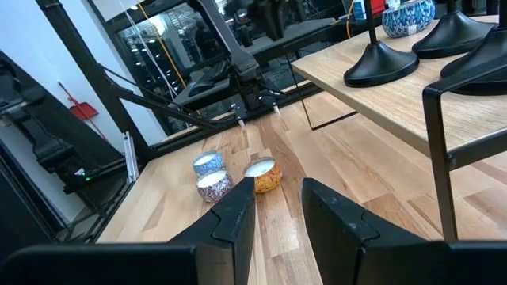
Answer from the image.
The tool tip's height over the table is 179 millimetres.
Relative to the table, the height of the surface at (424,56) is 154 millimetres.
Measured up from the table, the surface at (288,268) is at 0 millimetres.
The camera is 244 millimetres above the table.
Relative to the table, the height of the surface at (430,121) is 169 millimetres.
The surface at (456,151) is 152 millimetres above the table.
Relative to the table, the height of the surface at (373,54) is 174 millimetres.
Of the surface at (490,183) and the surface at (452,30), the surface at (452,30) is higher.
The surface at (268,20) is 230 millimetres above the table.
